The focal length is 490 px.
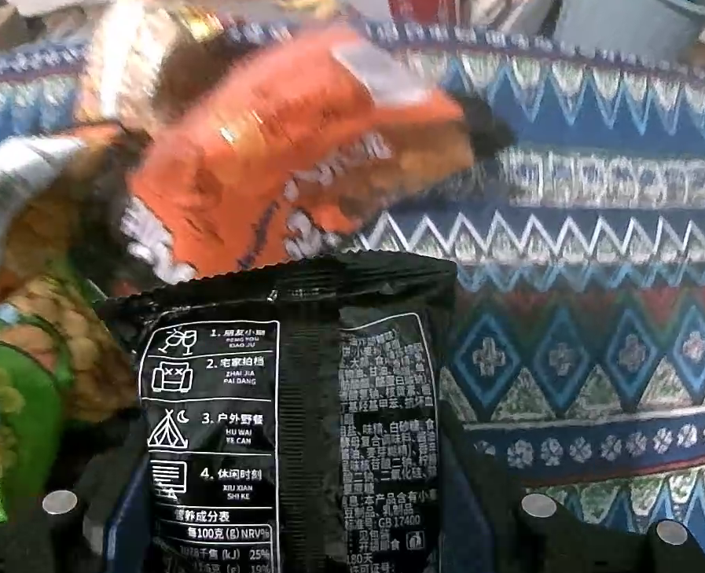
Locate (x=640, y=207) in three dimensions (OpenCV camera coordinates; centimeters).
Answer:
(14.8, -4.0, 21.4)

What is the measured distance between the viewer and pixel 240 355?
10.1 centimetres

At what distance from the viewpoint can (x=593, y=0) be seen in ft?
1.699

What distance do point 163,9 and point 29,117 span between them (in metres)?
0.118

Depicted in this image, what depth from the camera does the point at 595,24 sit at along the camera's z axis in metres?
0.551

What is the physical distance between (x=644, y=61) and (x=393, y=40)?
0.152 metres

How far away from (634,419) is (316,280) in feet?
0.539

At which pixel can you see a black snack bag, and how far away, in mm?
(295, 449), 94 mm

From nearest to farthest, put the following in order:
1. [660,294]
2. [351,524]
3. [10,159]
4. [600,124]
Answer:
1. [351,524]
2. [10,159]
3. [660,294]
4. [600,124]

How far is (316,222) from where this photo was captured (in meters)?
0.182

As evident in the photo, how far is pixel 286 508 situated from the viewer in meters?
0.089

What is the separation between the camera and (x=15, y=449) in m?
0.123

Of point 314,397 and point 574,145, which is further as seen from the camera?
point 574,145

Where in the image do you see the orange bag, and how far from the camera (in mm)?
(288, 150), 155 mm

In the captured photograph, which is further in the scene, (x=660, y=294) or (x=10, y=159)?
(x=660, y=294)

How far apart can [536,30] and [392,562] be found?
0.796 meters

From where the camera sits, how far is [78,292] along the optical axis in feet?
0.572

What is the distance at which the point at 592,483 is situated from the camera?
0.177m

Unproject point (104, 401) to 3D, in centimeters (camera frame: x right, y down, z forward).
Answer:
(-9.3, 4.4, 16.3)

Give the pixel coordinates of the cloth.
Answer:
(633, 347)
